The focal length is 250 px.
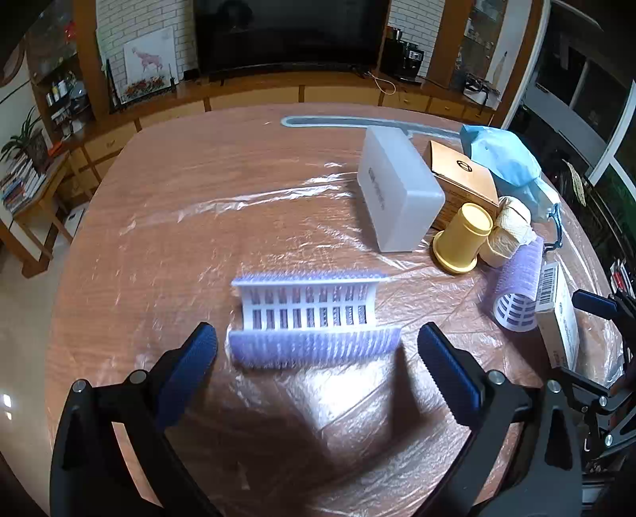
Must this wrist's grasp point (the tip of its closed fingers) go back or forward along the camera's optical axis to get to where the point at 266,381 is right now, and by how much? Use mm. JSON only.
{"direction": "back", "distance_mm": 27}

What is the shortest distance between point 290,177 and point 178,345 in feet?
0.465

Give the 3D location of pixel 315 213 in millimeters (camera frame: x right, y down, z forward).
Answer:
(-1, -31, 163)

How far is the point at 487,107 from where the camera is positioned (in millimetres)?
1547

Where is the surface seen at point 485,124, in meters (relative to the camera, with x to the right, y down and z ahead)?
(1.697, -1.361, 1.725)

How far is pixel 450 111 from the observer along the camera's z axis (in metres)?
1.557

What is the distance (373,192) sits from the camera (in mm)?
156

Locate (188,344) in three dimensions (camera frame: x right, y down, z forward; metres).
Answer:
(-0.051, 0.034, 0.083)

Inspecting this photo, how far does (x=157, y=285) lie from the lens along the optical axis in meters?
0.125

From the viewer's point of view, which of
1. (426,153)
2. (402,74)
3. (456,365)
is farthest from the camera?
(402,74)

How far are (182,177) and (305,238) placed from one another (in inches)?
4.89

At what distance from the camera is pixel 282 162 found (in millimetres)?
191

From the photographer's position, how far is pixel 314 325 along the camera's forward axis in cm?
11.7

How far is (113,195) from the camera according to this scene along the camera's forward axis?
164 mm

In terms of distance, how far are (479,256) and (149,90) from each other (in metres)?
1.810

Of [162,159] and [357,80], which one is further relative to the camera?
[357,80]

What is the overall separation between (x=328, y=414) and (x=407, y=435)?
0.042 meters

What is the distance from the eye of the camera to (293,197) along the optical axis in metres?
0.169

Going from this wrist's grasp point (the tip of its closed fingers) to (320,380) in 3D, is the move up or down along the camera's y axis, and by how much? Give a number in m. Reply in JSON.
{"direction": "down", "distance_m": 0.023}

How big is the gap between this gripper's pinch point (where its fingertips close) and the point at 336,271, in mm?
32

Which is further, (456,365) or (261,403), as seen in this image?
(261,403)

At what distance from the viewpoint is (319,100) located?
1286mm

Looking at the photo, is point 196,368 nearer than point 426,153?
Yes

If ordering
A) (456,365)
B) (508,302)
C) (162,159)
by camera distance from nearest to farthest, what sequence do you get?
(456,365) → (508,302) → (162,159)

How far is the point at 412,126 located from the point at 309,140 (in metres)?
0.146

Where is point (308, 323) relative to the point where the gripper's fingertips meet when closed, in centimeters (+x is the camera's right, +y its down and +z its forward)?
(-0.4, -0.4, -1.4)

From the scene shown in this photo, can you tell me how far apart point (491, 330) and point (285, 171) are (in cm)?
19.1
